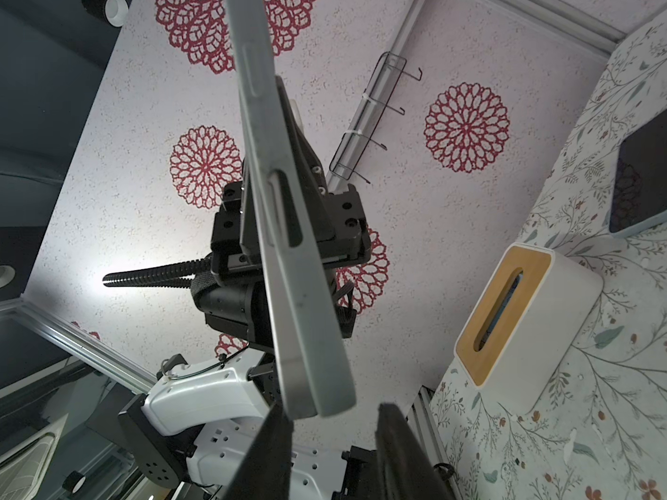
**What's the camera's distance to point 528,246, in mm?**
416 millimetres.

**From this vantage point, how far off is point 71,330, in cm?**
76.3 centimetres.

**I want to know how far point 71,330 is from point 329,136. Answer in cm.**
74.6 centimetres.

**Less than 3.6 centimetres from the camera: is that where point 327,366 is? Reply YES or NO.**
NO.

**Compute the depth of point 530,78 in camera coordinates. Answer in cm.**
63.6 centimetres.

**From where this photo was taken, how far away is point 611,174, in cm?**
42.0 centimetres.

